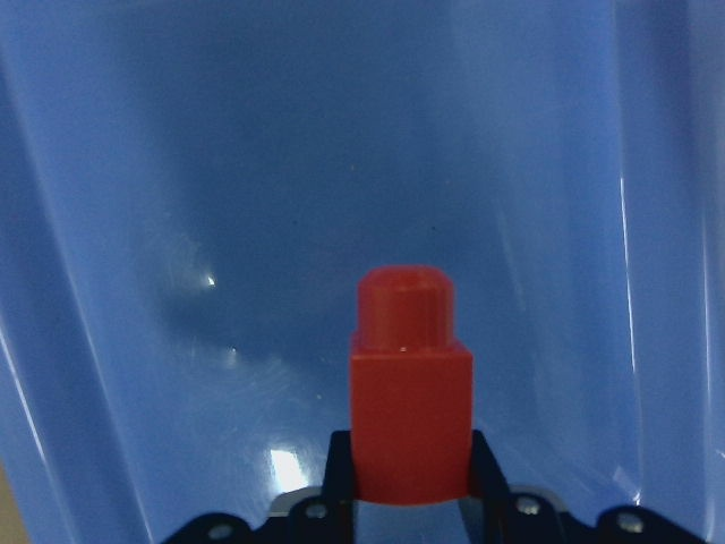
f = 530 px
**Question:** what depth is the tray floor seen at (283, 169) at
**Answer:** ~19.6 cm

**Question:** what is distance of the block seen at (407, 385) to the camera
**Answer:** ~14.0 cm

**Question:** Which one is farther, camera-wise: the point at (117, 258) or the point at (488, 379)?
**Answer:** the point at (488, 379)

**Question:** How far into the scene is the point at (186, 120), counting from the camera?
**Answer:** ~18.6 cm

